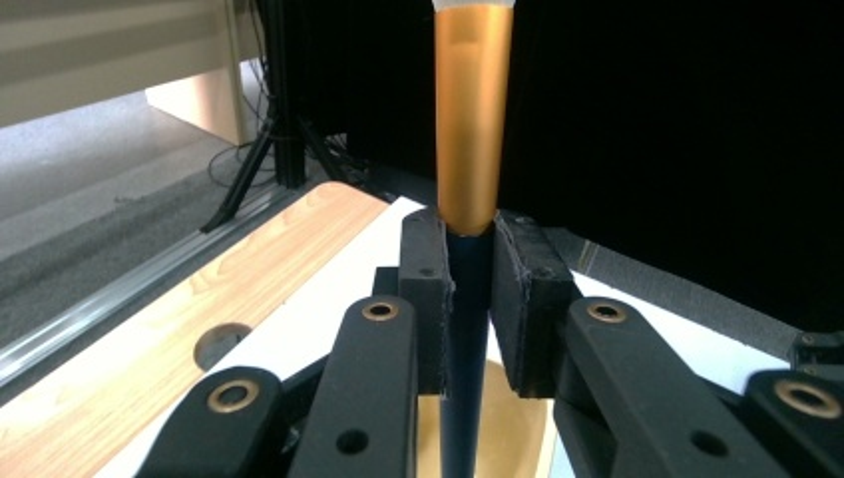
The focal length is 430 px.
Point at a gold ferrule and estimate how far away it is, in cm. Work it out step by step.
Position in the image: (472, 26)
Endpoints: (436, 119), (502, 119)
Span in pixels = 502 - 436 = 66 px
Physical span ≈ 1.3 cm
Distance = focal length · physical span / span in pixels = 430 · 1.3 / 66 = 8.5 cm
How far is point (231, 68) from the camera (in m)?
1.56
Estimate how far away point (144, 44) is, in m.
1.29
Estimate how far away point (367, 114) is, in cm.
134.3
